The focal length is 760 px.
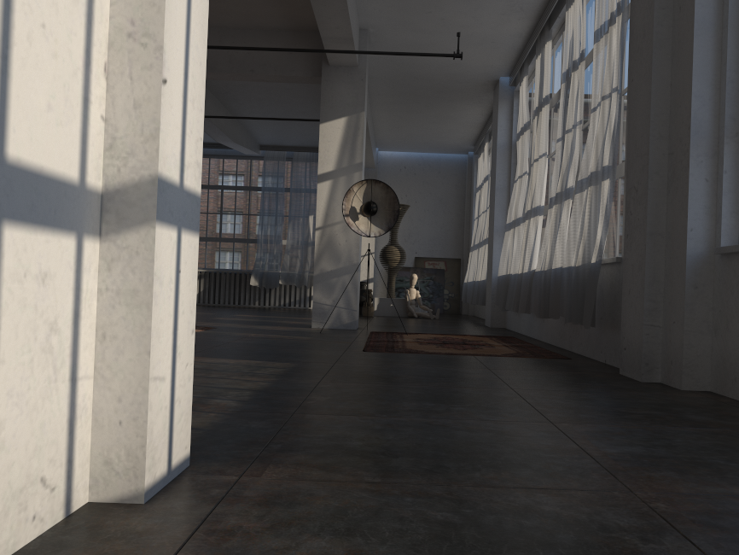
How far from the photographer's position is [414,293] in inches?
601

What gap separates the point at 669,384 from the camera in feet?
15.4

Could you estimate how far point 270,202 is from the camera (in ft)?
61.7

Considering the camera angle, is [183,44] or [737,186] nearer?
[183,44]

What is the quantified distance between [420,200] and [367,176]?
1465 millimetres

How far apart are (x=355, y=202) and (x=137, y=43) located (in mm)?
7697

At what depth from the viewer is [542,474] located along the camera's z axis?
7.43ft

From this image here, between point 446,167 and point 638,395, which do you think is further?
point 446,167

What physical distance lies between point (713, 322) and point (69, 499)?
3.88 metres

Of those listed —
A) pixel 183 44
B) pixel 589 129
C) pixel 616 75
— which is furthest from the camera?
pixel 589 129

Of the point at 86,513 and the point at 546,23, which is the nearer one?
the point at 86,513

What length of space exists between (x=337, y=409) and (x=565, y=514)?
1642 millimetres

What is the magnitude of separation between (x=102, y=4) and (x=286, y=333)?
22.8ft

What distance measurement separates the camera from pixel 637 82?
520 cm

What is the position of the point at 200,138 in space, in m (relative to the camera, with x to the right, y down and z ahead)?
(-0.50, -0.41, 2.24)

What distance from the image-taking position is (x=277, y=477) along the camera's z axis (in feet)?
7.02

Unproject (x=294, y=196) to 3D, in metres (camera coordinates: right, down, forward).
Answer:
(-1.83, -1.99, 18.73)

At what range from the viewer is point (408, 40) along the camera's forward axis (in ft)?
34.0

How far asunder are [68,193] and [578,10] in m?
7.06

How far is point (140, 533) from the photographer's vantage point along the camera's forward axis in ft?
5.38

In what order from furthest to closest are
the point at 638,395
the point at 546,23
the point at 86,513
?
the point at 546,23 > the point at 638,395 > the point at 86,513

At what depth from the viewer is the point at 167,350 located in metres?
2.00

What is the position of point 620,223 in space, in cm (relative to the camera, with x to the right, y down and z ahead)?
(211, -46, 627)
